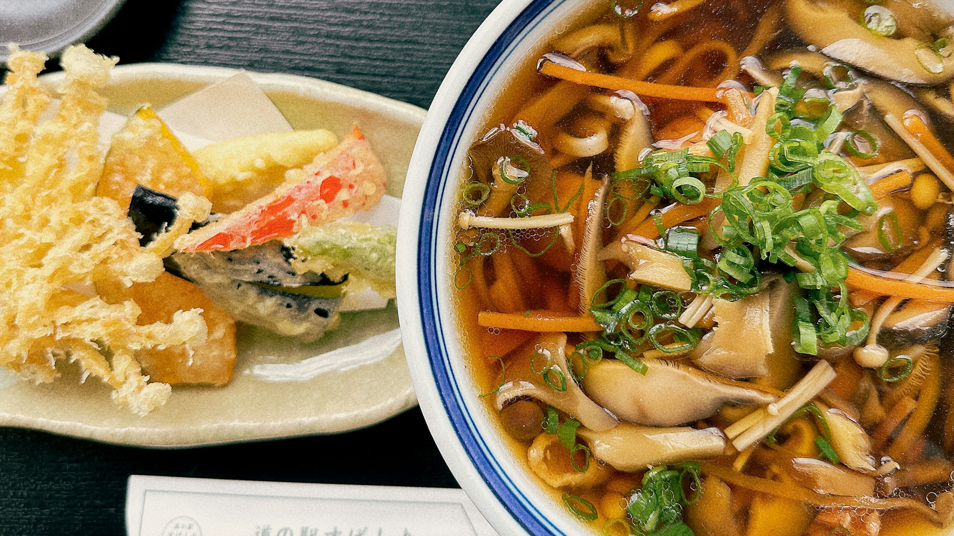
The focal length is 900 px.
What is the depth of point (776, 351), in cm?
24.3
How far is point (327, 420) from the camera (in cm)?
28.6
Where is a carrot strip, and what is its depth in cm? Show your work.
Position in the image: (633, 85)
Opposite edges: (539, 69), (724, 101)
Size in pixels = sqrt((724 - 539)^2 + (101 - 69)^2) = 188 px
Physical size: about 5.2 cm
Distance = focal length * physical size / size in pixels = 900 * 5.2 / 188 = 24.9 cm
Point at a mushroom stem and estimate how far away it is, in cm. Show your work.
Position in the image: (780, 408)
Opposite edges: (733, 443), (832, 368)
Size in pixels = sqrt((832 - 733)^2 + (443 - 368)^2) = 124 px
Physical size: about 3.4 cm
Distance = focal length * physical size / size in pixels = 900 * 3.4 / 124 = 24.7 cm
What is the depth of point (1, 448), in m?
0.310
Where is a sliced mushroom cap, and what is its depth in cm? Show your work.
Position in the image: (663, 392)
Opposite edges: (582, 385), (776, 399)
Size in pixels = sqrt((776 - 582)^2 + (399 - 385)^2) = 195 px
Physical size: about 5.3 cm
Distance = focal length * physical size / size in pixels = 900 * 5.3 / 195 = 24.5 cm
